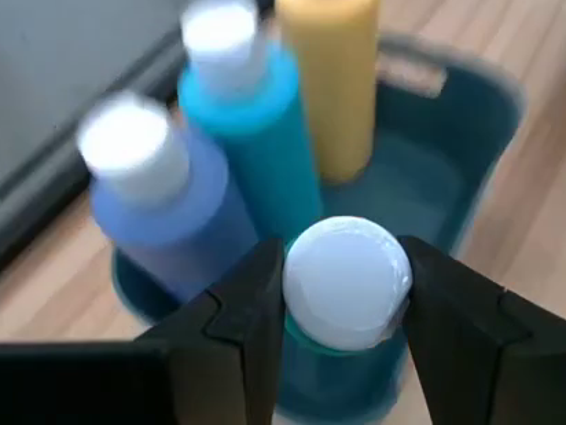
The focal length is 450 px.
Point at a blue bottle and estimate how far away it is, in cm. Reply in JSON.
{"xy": [168, 206], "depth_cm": 14.8}
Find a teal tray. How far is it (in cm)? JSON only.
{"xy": [443, 135], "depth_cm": 28.6}
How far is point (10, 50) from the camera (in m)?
1.742
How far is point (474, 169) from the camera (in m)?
0.273
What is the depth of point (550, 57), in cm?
34.4
